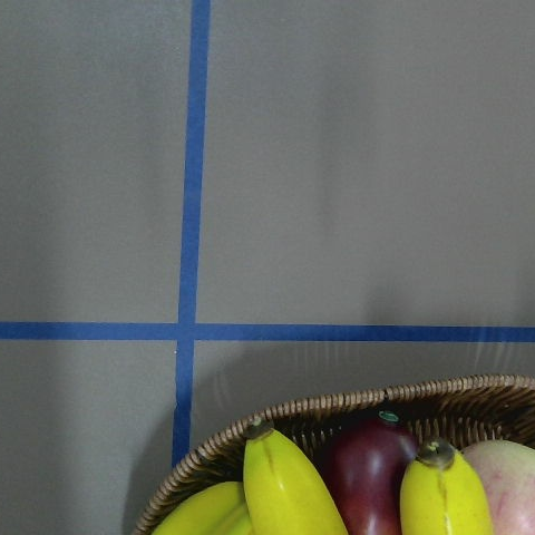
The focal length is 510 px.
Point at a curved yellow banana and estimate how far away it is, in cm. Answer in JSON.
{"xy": [444, 498], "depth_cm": 20.3}
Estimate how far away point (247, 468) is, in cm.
22.2
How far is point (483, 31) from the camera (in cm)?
30.5
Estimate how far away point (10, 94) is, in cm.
27.2
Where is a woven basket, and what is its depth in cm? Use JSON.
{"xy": [531, 411], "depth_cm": 28.8}
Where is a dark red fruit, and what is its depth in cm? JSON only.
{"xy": [361, 463], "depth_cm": 23.5}
